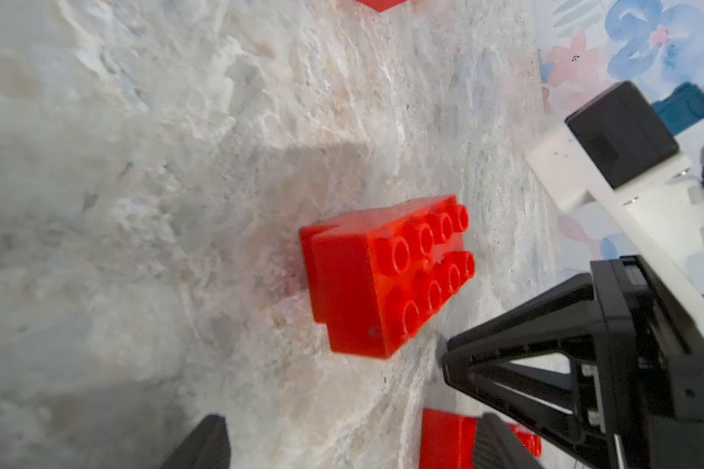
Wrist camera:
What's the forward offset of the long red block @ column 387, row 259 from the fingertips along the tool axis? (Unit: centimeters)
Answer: approx. 2.3 cm
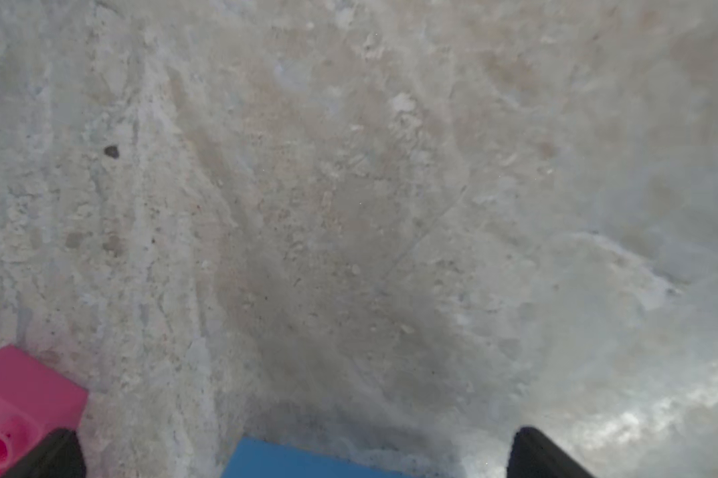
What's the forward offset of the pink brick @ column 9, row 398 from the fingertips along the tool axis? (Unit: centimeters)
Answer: approx. 2.7 cm
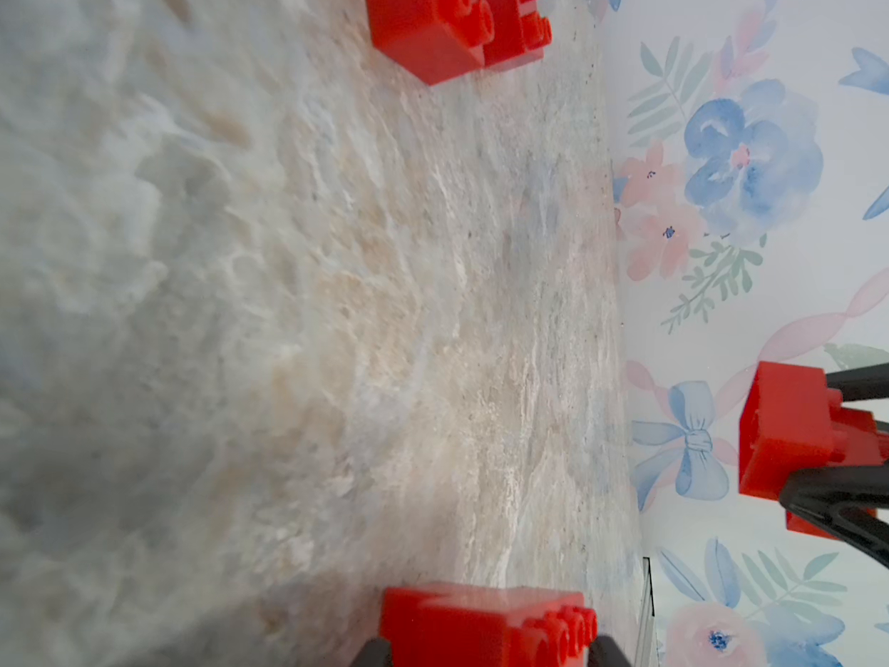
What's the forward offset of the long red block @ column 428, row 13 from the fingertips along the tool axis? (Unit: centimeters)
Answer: approx. 8.2 cm
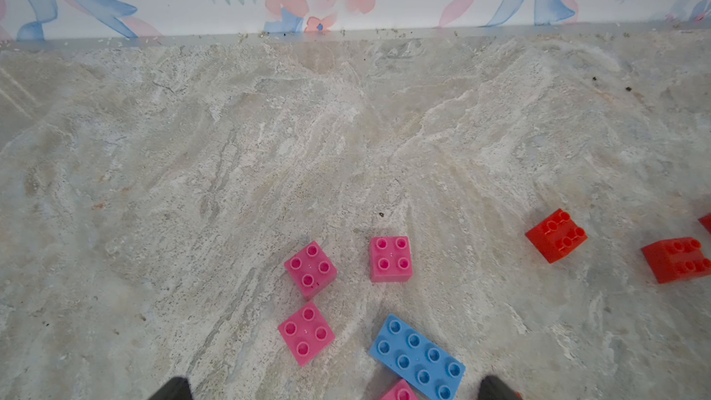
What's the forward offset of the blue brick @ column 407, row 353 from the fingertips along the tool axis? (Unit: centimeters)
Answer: approx. 10.3 cm
